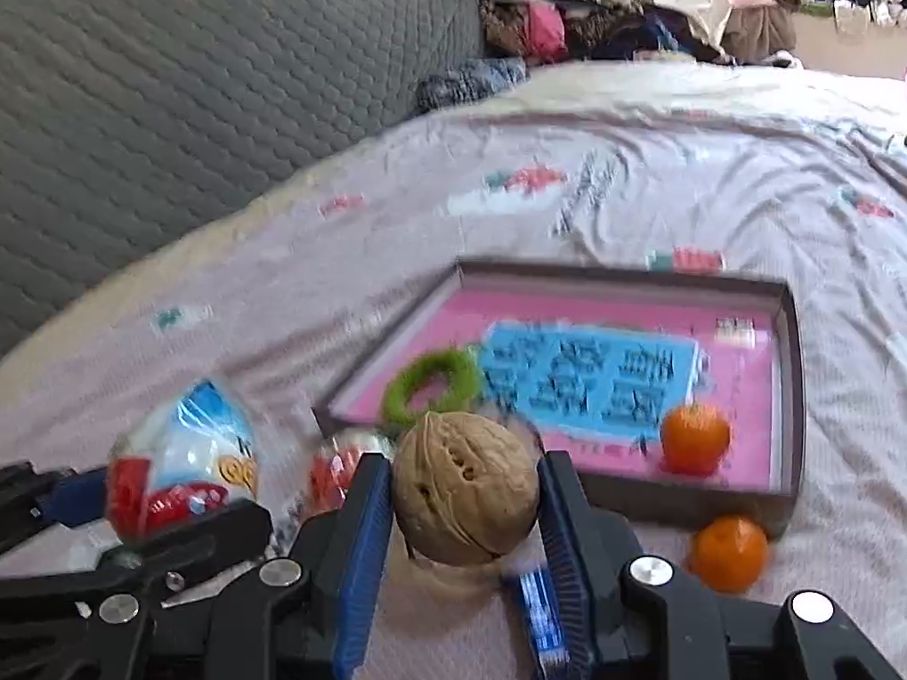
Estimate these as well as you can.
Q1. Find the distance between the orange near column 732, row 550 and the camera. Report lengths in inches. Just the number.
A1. 8.4

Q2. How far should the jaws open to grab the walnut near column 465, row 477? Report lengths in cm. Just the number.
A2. 3.0

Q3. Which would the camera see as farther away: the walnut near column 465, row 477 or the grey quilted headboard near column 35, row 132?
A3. grey quilted headboard

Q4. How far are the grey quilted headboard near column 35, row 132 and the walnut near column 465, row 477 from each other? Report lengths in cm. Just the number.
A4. 85.8

